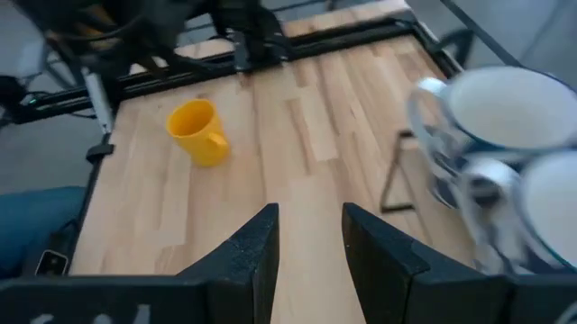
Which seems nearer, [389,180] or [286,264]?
[286,264]

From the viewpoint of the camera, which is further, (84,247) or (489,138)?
(84,247)

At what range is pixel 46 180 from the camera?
180.1 cm

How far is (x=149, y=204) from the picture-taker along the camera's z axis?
51.9 cm

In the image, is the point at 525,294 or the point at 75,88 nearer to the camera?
the point at 525,294

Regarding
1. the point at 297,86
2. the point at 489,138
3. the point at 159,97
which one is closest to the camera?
the point at 489,138

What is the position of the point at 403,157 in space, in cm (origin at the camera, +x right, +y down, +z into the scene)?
(19.9, -1.0, 48.6)

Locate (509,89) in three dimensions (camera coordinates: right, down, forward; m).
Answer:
(0.166, -0.055, 0.213)

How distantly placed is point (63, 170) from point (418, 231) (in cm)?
213.0

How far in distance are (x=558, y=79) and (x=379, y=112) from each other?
0.36 m

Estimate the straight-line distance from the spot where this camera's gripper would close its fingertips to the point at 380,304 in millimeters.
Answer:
41

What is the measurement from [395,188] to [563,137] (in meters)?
0.28

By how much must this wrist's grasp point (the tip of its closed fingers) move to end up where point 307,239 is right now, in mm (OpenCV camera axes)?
(24, 94, 322)

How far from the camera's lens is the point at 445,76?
583 mm

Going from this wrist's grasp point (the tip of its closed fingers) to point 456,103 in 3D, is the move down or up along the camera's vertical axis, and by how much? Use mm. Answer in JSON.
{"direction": "up", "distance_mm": 62}

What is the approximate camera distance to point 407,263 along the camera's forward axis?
0.206 feet

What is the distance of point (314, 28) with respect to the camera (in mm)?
763

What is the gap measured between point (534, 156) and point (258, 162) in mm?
410

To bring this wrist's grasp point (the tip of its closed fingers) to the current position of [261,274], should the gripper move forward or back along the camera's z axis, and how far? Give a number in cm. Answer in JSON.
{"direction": "back", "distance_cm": 4.2}

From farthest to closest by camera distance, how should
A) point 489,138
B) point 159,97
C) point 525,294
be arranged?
point 159,97
point 489,138
point 525,294

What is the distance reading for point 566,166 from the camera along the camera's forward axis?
16.9cm

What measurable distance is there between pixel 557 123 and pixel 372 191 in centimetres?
28.6

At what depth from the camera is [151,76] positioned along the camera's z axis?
731mm

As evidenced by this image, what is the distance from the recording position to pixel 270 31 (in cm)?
65.8

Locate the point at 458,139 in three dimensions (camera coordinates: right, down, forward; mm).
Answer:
(121, -17, 202)

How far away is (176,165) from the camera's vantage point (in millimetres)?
563

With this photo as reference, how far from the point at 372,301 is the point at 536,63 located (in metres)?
2.21
